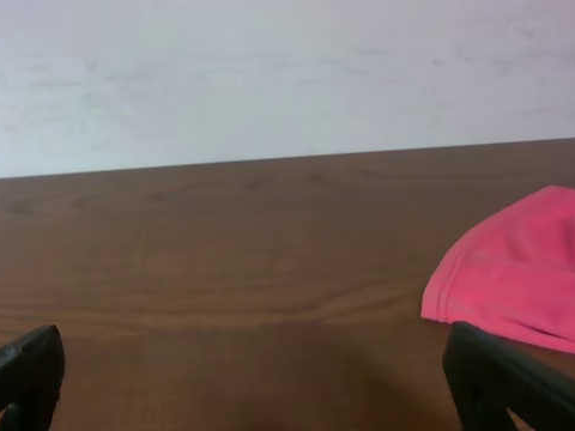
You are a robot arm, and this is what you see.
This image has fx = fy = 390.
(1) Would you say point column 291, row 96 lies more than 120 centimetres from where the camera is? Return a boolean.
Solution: False
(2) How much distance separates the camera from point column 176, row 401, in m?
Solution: About 0.262 metres
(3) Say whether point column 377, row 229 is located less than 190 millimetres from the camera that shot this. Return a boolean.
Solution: False
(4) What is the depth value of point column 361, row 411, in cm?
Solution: About 25.9 centimetres
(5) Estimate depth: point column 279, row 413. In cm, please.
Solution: About 25.6 centimetres
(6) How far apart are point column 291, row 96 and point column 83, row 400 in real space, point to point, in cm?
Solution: About 43.7 centimetres
